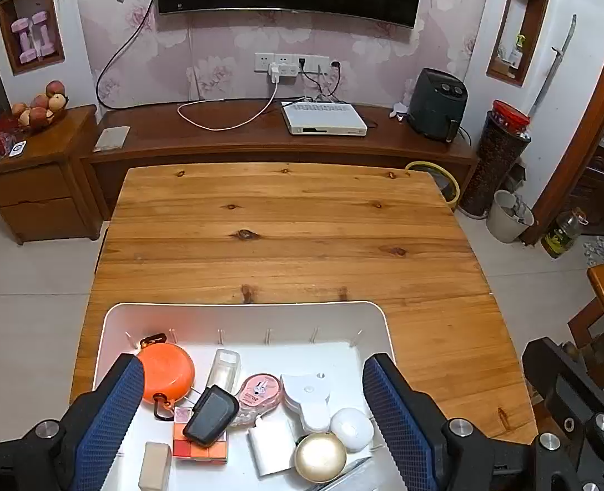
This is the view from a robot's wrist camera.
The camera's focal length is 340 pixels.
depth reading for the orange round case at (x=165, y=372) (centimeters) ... 33
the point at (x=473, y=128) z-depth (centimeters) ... 162
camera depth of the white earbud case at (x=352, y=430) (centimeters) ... 34
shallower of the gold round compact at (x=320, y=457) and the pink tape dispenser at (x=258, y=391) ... gold round compact
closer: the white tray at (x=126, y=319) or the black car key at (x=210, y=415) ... black car key
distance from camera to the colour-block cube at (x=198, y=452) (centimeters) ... 27
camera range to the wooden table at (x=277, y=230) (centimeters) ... 55
